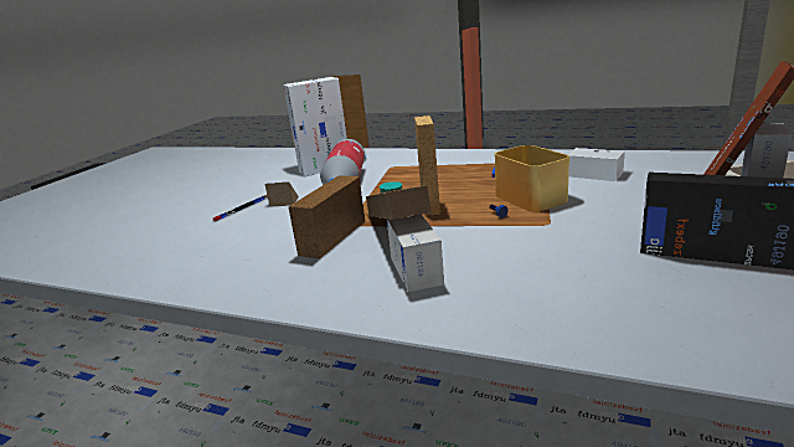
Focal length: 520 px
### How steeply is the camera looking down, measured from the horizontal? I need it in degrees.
23 deg.

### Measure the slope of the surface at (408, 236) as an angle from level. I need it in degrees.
0 deg.

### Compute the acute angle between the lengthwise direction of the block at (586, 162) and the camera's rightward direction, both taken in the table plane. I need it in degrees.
35 deg.

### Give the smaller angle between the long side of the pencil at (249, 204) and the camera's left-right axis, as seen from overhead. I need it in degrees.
55 deg.

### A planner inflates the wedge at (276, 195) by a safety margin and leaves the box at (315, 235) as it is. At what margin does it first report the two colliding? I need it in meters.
0.14 m.

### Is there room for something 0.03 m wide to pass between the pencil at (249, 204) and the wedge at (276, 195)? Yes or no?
No.

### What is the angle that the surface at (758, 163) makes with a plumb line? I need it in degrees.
0 deg.

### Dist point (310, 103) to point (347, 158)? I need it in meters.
0.18 m.

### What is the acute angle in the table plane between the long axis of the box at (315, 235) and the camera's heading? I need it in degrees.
28 deg.

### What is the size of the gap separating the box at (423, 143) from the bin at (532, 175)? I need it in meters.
0.10 m.

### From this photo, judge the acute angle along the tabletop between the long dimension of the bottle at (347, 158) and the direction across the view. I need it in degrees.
88 deg.

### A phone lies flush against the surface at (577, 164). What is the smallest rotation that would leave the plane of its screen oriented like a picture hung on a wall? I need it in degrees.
0 deg.

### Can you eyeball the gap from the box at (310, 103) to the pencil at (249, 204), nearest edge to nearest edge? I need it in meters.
0.11 m.

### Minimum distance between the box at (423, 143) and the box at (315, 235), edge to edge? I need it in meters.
0.10 m.

